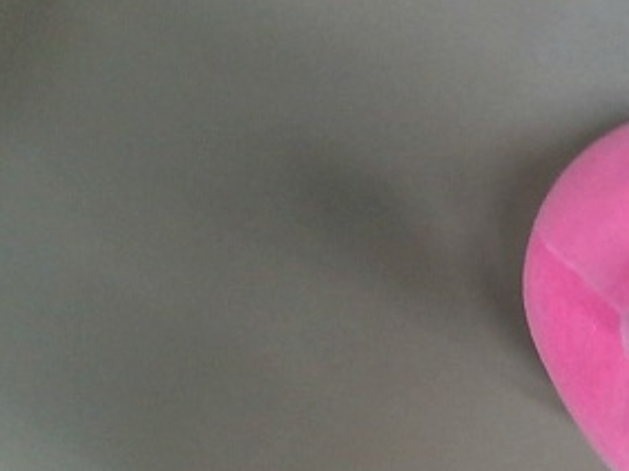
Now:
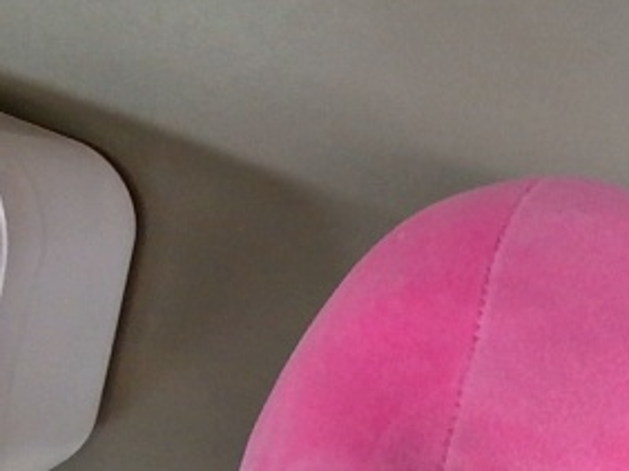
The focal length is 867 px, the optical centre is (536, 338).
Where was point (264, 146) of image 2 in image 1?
out of view
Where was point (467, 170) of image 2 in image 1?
out of view
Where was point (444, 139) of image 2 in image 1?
out of view
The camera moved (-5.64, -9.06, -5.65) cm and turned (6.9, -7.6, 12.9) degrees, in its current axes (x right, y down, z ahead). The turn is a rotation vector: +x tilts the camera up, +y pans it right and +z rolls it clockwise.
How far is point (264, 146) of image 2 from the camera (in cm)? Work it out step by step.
Match in image 1: out of view, so can't triangulate
Depth ≈ 46.4 cm
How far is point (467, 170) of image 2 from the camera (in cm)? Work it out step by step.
Match in image 1: out of view, so can't triangulate
Depth ≈ 44.7 cm
